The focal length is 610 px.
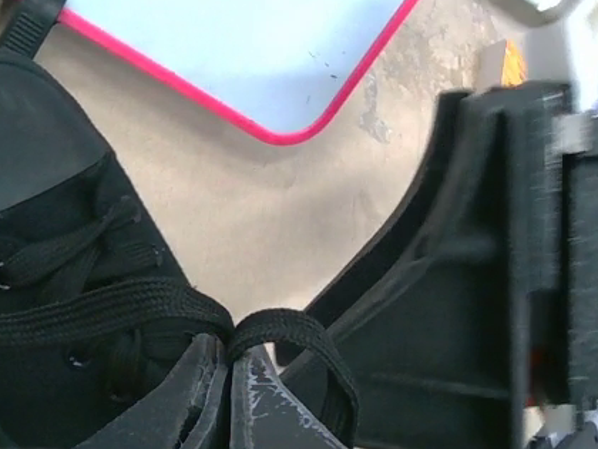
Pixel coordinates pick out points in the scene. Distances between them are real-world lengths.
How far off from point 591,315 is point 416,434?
2.28 inches

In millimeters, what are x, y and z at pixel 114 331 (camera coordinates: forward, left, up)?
(178, 55, -32)

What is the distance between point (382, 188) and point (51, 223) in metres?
0.247

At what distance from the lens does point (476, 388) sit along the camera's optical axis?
0.169 m

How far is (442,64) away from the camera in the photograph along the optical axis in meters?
0.494

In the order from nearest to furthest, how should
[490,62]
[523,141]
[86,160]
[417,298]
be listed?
[523,141] < [417,298] < [86,160] < [490,62]

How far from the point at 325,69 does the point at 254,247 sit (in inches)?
3.59

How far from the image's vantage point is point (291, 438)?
0.083 metres

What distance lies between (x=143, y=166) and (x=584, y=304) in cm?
18.2

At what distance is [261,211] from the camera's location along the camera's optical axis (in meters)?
0.311

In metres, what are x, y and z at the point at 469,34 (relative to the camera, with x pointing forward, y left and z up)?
(0.546, -0.147, 0.165)

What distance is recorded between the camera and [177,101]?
11.33 inches

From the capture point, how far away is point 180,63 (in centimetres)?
24.5

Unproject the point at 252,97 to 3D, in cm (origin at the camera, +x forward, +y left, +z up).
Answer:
(26.6, 2.0, 5.5)

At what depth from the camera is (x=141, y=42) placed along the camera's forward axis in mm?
235

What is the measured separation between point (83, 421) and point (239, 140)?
0.170m

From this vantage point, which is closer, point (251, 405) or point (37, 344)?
point (251, 405)

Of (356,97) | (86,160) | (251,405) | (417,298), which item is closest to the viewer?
(251,405)

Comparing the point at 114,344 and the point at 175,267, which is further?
the point at 175,267

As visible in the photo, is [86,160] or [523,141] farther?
[86,160]

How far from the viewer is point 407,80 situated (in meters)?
0.450

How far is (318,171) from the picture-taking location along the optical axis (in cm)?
35.2

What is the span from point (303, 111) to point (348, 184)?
0.319 feet
